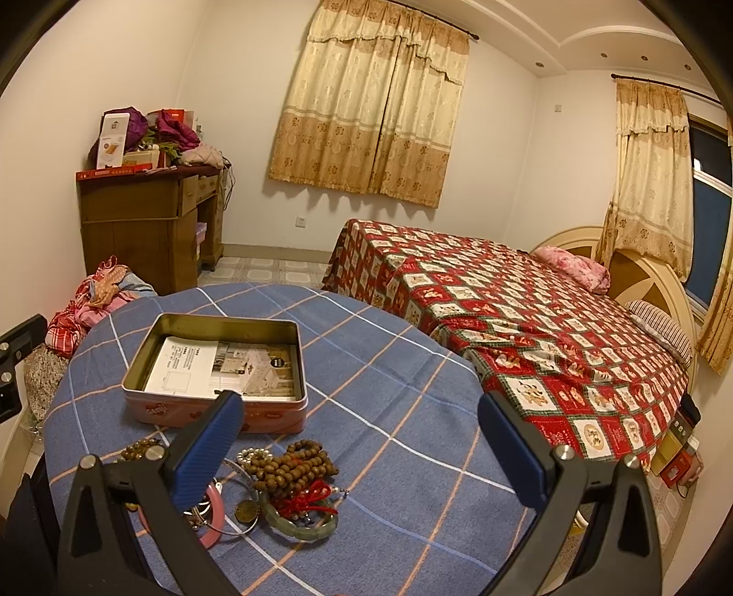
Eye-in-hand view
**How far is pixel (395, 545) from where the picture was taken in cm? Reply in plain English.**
Approximately 17.5 cm.

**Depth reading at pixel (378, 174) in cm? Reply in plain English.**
Around 215.9 cm.

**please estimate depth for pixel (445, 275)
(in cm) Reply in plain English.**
Estimated at 84.9 cm.

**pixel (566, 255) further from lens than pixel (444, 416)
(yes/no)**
yes

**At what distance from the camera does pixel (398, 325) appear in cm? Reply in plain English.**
Somewhere near 50.5 cm.

